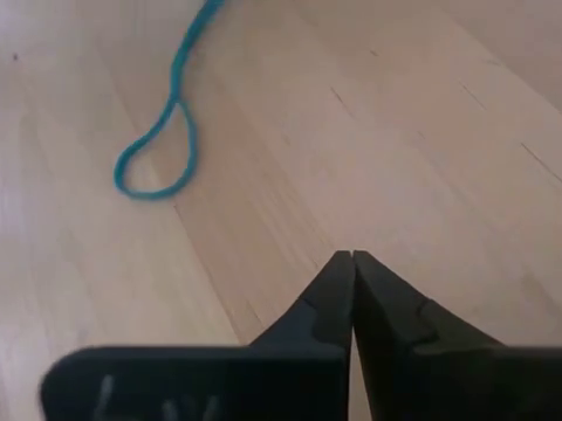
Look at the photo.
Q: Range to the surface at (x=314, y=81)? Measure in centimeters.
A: 16.4cm
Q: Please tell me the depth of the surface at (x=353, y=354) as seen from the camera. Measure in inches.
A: 4.8in
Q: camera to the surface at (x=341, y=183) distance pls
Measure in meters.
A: 0.144m
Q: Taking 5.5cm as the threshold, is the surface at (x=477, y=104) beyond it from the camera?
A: yes
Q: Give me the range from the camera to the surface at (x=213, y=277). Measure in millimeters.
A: 148mm
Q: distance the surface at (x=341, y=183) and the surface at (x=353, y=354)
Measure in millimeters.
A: 62mm
